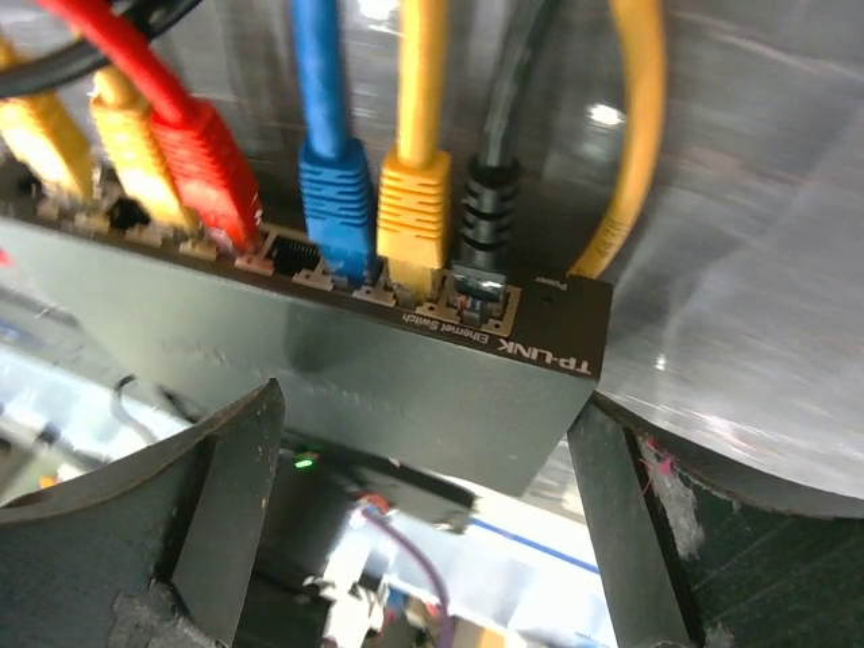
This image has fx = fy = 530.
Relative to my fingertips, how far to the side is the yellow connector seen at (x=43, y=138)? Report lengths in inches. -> Best guess: 3.1 in left.
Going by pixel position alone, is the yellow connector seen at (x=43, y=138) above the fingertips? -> Yes.
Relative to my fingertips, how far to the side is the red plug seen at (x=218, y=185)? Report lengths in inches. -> Best guess: 1.6 in left.
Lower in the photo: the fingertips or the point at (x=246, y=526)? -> The point at (x=246, y=526) is lower in the photo.
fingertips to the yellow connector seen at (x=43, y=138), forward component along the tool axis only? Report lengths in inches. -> Something like 0.8 in.
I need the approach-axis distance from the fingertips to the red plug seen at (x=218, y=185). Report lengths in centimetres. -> 0.8 cm ahead.
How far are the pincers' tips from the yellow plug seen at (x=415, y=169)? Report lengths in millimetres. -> 75 mm in a straight line.
